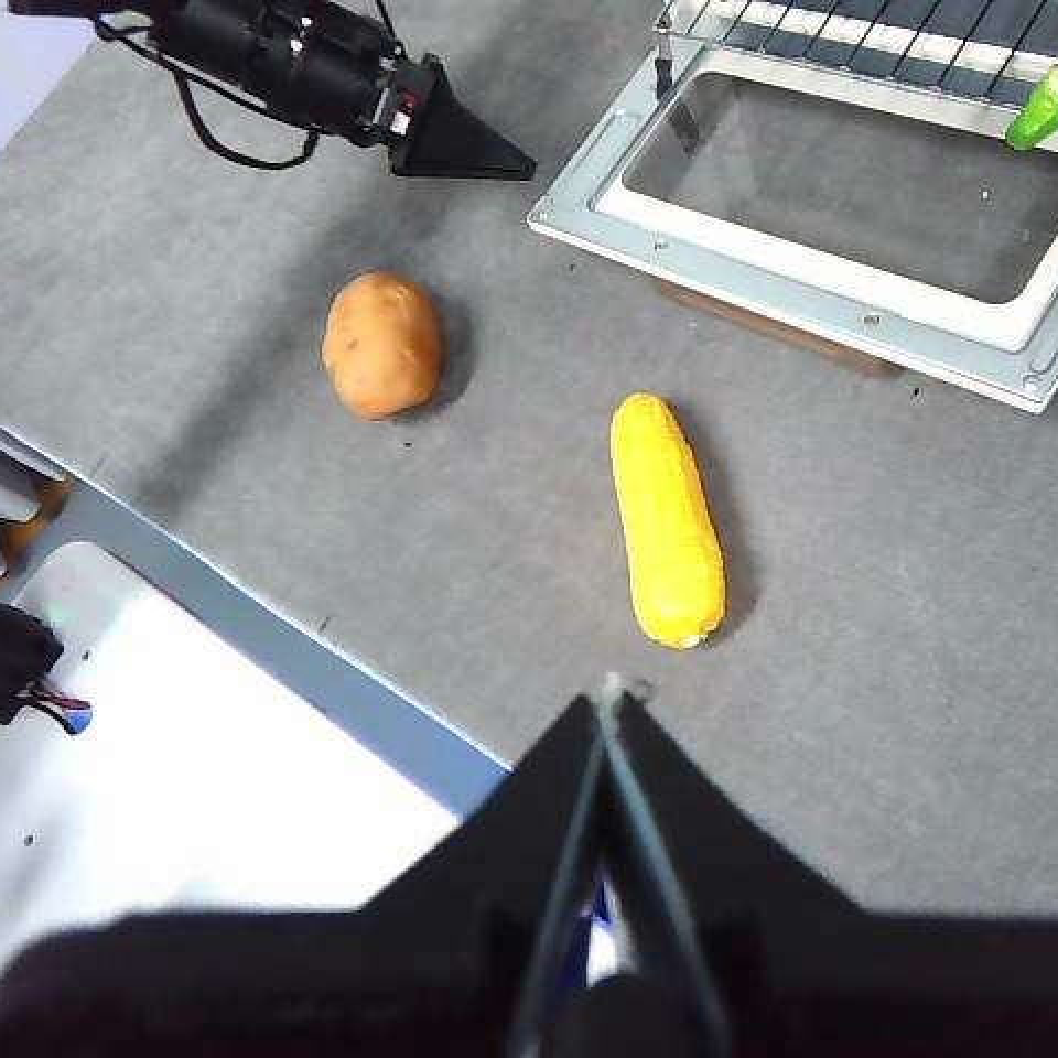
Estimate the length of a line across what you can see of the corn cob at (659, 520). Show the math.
Actual size: about 3.9 cm
Opposite edges: (623, 526), (706, 513)
Apparent size = sqrt((706 - 623)^2 + (526 - 513)^2) = 84 px
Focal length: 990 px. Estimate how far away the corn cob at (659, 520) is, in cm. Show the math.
Distance from the camera = focal length * actual size / apparent size = 990 * 3.9 / 84 = 46.0 cm
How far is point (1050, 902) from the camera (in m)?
0.386
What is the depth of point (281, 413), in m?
0.616
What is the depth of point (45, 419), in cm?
68.1
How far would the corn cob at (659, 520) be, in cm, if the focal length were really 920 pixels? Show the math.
Distance from the camera = focal length * actual size / apparent size = 920 * 3.9 / 84 = 42.7 cm
